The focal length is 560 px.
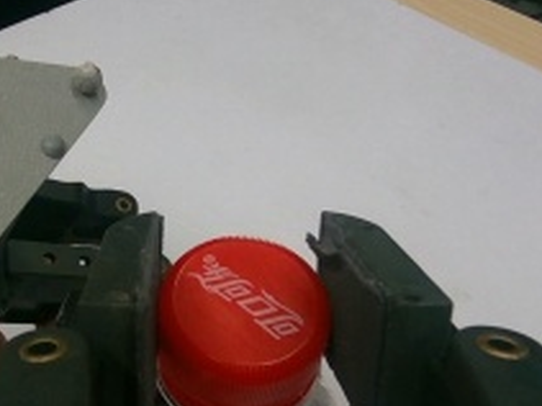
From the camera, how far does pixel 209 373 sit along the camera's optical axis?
77 millimetres

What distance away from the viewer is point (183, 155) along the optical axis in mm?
374

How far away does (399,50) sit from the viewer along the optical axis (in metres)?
0.468

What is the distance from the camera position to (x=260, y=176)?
367 millimetres

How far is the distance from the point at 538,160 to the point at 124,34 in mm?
325

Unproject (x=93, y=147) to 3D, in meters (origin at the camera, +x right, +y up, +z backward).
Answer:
(-0.122, 0.038, -0.373)

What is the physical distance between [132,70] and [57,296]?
317 mm

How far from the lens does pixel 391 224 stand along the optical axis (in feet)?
1.141

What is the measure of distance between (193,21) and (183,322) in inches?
17.35

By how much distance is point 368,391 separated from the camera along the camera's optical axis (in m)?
0.079

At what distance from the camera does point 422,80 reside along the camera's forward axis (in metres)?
0.445

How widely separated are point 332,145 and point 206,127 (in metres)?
0.088

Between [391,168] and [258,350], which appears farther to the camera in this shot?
[391,168]

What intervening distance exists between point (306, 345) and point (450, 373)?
0.020 m

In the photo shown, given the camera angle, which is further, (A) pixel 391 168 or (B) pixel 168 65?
(B) pixel 168 65

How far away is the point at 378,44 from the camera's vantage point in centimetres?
47.2

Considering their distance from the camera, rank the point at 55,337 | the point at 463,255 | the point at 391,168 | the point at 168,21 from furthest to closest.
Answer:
the point at 168,21 → the point at 391,168 → the point at 463,255 → the point at 55,337

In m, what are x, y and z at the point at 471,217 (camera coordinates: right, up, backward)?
(0.119, -0.009, -0.357)

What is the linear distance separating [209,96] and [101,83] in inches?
12.39

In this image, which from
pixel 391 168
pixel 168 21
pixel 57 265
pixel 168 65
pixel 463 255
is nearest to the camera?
pixel 57 265

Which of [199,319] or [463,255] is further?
[463,255]

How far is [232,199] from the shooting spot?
13.85 inches

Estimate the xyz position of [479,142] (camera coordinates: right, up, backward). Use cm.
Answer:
(13.8, 4.0, -40.2)
